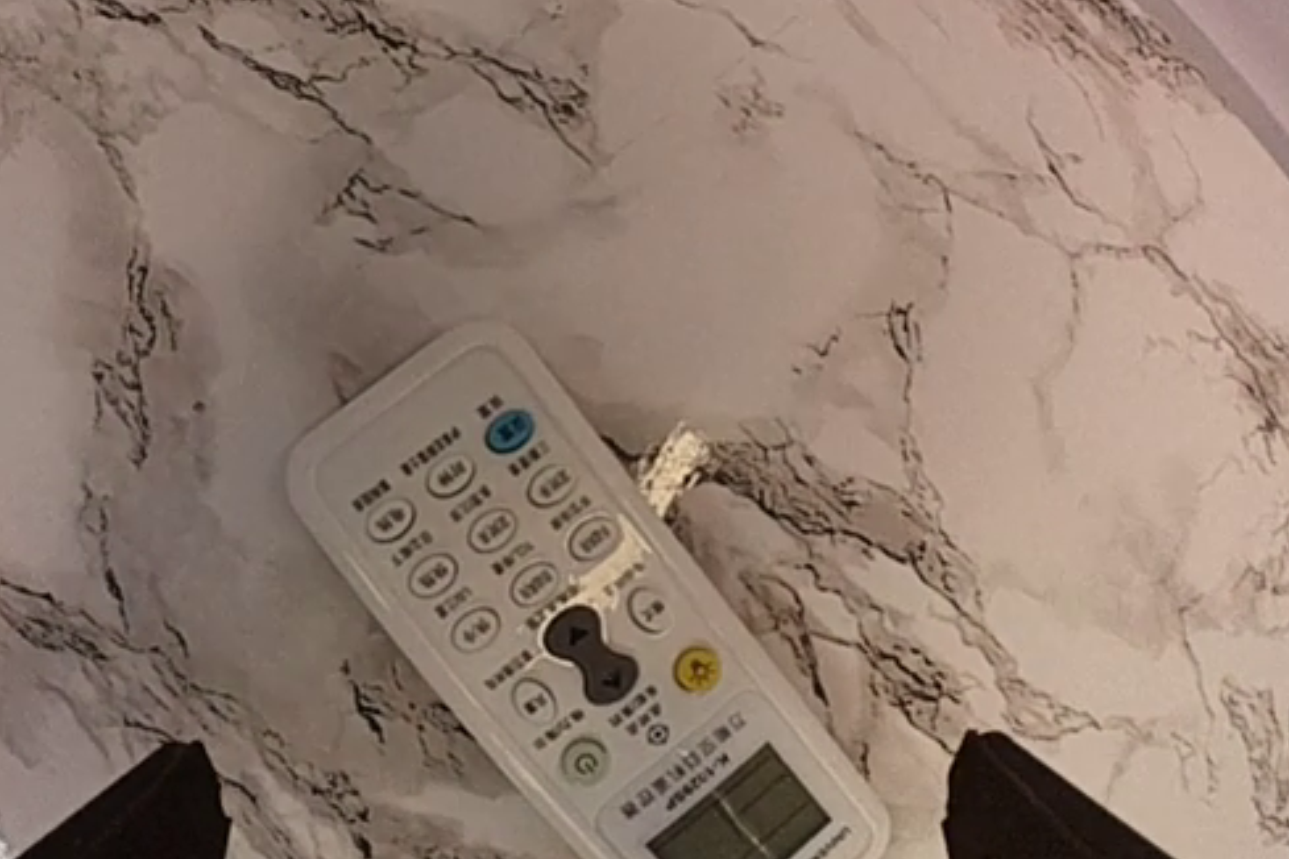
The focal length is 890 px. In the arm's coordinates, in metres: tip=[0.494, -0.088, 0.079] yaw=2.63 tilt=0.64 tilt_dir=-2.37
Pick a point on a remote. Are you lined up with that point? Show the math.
Remote: at (462, 491)
Where the gripper would land if lowered vertically: (526, 714)
Gap right in the picture ≈ -0.010 m
Gap up in the picture ≈ 0.038 m
Picture right, in the arm's axes = (cos(yaw), sin(yaw)) = (cos(2.63), sin(2.63)) = (-0.872, 0.490)
Picture up, in the arm's axes = (-sin(yaw), cos(yaw)) = (-0.490, -0.872)
Move = gap right × picture right + gap up × picture up = -0.010 × (-0.872, 0.490) + 0.038 × (-0.490, -0.872) = (-0.010, -0.038) m
New position = tip + move = (0.494, -0.088) + (-0.010, -0.038) = (0.484, -0.126) m
Distance to move = √((-0.010)² + (-0.038)²) = 0.039 m
Lined up (within 0.02 m)? 0.039 ≥ 0.02, so no
